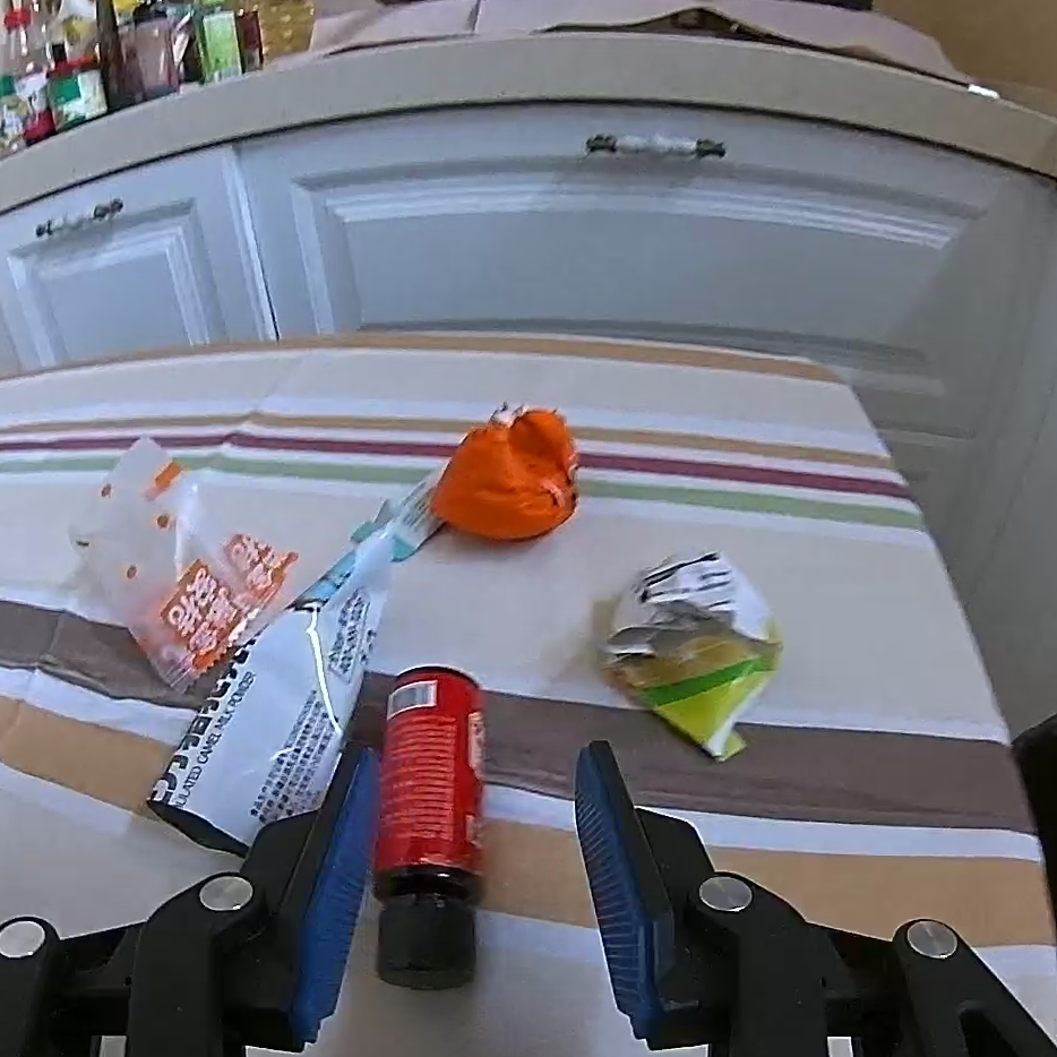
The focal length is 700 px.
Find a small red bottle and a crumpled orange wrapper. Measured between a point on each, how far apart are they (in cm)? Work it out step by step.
Small red bottle: at (434, 783), depth ≈ 14.0 cm
Crumpled orange wrapper: at (509, 480), depth ≈ 20.8 cm
Offset in the image plane ≈ 7.5 cm
Depth offset = 20.8 − 14.0 = 6.8 cm
Total distance = √(offset in the image plane² + depth offset²) = √(7.5² + 6.8²) = 10.1 cm
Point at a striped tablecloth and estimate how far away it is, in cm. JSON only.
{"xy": [873, 888], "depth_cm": 12.9}
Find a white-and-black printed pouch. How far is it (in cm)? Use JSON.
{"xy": [280, 737], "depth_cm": 14.4}
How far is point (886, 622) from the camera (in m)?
0.188
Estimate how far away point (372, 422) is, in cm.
30.2
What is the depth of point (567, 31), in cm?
46.7
